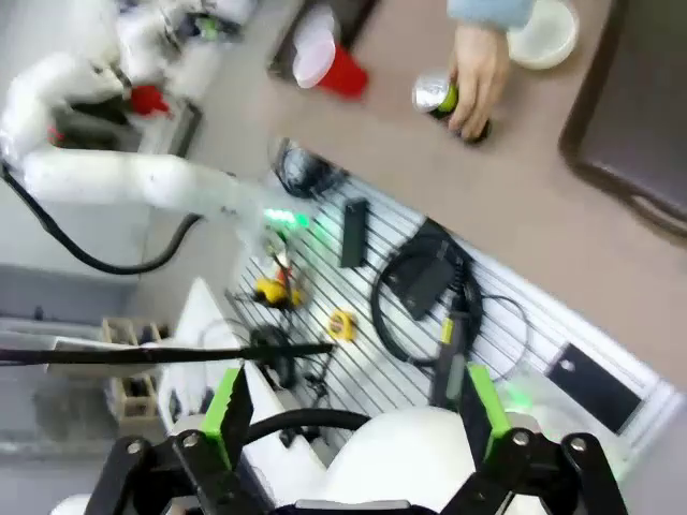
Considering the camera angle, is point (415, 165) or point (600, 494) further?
point (415, 165)

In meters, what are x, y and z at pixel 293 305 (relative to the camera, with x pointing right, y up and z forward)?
(-0.119, -0.093, 0.905)

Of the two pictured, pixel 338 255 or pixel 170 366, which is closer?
pixel 338 255

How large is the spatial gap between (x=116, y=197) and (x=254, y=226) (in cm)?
34.0

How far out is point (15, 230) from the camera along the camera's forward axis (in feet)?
10.84

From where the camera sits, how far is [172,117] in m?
3.92

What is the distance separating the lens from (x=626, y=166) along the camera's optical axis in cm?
33.7

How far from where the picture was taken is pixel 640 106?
32.3cm

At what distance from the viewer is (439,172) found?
1.721 feet

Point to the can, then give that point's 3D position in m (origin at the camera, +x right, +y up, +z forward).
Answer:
(435,98), at (0.101, 0.187, 0.398)

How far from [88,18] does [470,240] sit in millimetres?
4419

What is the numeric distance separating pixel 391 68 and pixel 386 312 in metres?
0.45

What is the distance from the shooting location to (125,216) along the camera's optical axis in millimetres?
4141

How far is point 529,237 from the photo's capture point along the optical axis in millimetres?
420

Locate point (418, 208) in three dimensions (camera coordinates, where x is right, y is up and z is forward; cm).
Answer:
(10.5, 8.1, 54.2)

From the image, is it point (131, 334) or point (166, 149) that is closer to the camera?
point (131, 334)

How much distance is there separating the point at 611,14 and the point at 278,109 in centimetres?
72.7

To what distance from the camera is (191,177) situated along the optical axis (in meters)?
0.76
